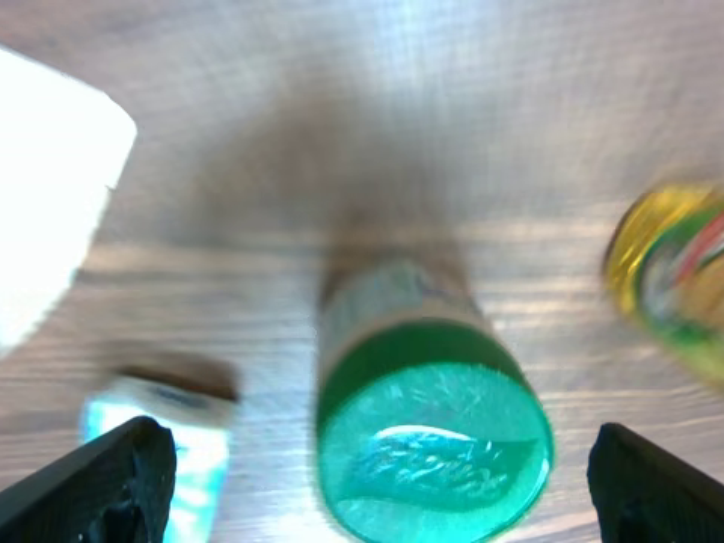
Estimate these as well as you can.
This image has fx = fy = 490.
To line the gripper up with the green-lidded jar at (436, 432), it needs to move 1.7 centimeters to the right.
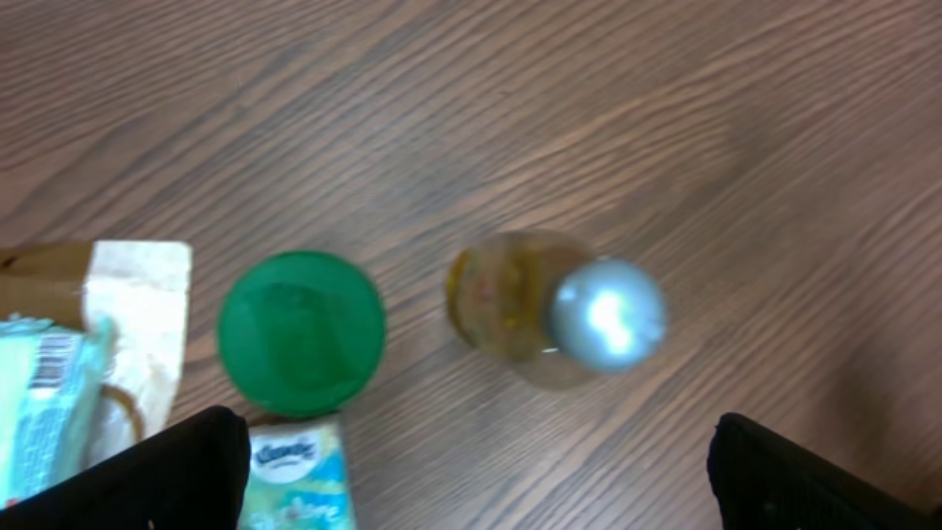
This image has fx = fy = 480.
To line the gripper up with the green lid at (302, 318), it needs to move 6.6 centimeters to the left.
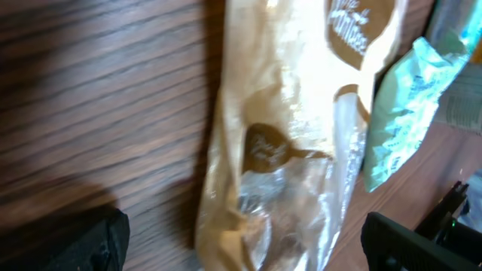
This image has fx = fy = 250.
To line the gripper up with the green packet at (419, 77), it needs to move 11.7 centimeters to the right.
